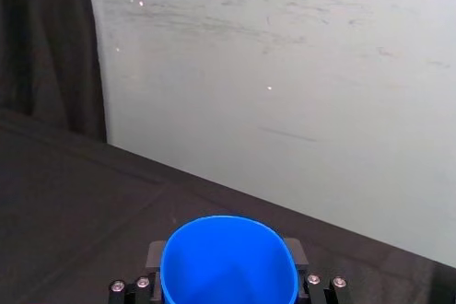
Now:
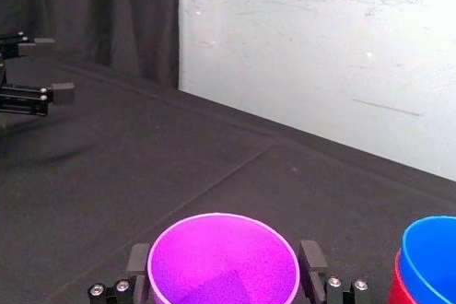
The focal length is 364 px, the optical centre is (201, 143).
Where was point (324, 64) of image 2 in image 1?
[233, 97]
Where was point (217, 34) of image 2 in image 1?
[137, 69]
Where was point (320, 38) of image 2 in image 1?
[226, 73]
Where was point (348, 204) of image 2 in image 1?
hidden
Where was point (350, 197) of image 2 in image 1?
hidden
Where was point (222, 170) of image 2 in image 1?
[107, 227]
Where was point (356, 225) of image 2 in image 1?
hidden
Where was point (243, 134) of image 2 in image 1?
[137, 184]
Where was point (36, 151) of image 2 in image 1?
out of view
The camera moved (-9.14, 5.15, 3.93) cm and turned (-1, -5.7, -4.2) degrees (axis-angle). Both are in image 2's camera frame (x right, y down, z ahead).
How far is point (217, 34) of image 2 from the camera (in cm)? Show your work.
In image 1: (137, 69)
Lens distortion: small
With the camera's turn undone = (137, 69) rotated by (1, 5.7, 4.2) degrees = (179, 60)
Parallax in x = 179 − 217 = -38 px
Pixels from centre = 179 − 201 = -22 px
Depth = (focal length × move right − pixels from centre × move ahead) / parallax = (364 × (-9.14) − (-22) × 3.93) / (-38) = (-3326.96 − (-86.46)) / (-38) = -3240.5 / (-38) = 85.3 cm
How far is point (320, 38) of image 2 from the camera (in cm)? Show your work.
In image 1: (226, 73)
Lens distortion: small
With the camera's turn undone = (226, 73) rotated by (1, 5.7, 4.2) degrees = (268, 69)
Parallax in x = 268 − 320 = -52 px
Pixels from centre = 268 − 201 = 67 px
Depth = (focal length × move right − pixels from centre × move ahead) / parallax = (364 × (-9.14) − 67 × 3.93) / (-52) = (-3326.96 − 263.31) / (-52) = -3590.27 / (-52) = 69.0 cm
